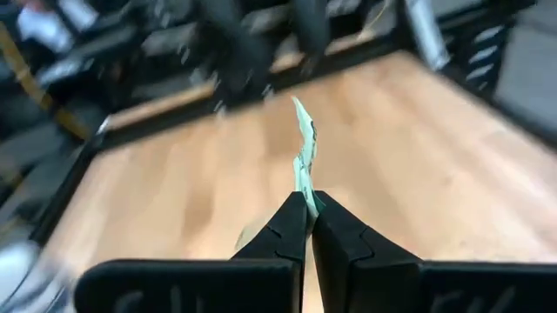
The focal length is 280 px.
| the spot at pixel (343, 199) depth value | 35.8 centimeters |
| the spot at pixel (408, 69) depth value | 54.5 centimeters |
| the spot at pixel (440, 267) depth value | 3.6 centimeters |
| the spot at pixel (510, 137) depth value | 35.8 centimeters |
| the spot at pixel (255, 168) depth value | 45.0 centimeters |
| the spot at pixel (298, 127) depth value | 50.0 centimeters |
